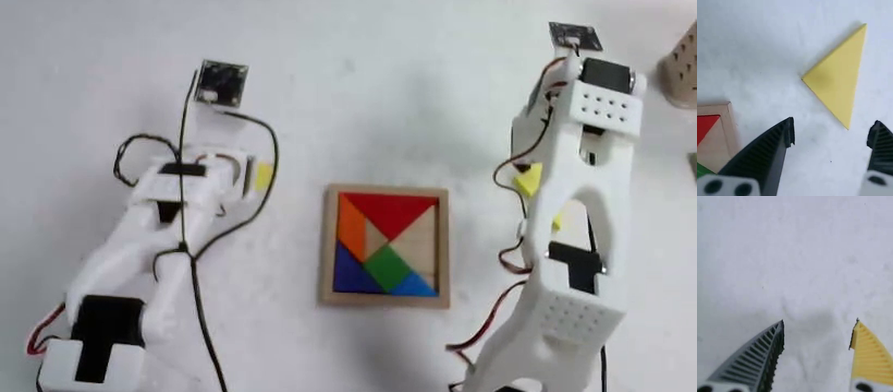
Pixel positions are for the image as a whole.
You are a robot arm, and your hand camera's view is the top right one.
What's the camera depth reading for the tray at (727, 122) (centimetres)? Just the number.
18.8
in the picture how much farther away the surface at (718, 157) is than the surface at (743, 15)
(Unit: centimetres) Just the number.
5.4
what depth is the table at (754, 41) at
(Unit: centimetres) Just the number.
16.1
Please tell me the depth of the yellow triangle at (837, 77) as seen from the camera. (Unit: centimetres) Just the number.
16.5
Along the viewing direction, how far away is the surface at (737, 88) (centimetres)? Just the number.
17.8
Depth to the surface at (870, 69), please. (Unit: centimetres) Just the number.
16.2
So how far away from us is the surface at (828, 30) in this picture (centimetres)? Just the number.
15.3
